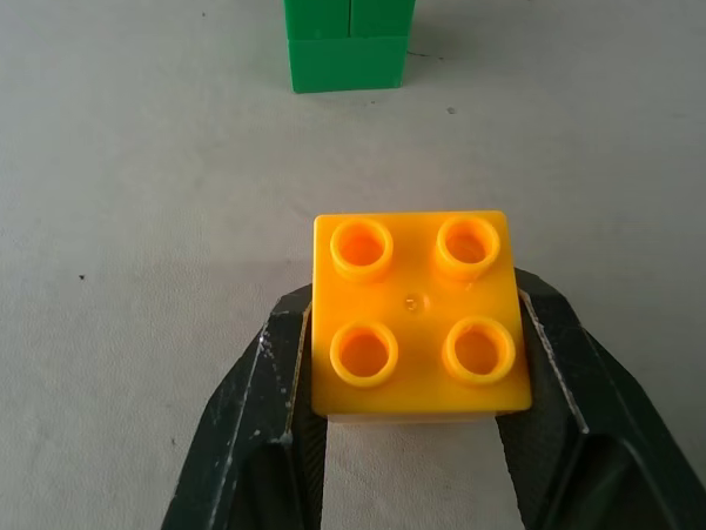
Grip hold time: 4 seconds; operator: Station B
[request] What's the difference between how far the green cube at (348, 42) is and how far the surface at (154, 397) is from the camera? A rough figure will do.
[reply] roughly 26 mm
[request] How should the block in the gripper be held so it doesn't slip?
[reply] Grip it evenly by opposite sides
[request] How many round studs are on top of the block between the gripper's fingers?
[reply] Four studs
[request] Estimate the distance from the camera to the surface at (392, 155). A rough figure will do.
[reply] roughly 140 mm
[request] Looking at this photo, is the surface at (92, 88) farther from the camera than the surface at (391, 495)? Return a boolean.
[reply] true
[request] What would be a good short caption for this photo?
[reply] Gripper holding a yellow toy block
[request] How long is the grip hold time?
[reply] The grip hold time is 4 seconds.
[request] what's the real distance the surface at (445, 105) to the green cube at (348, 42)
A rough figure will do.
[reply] roughly 36 mm
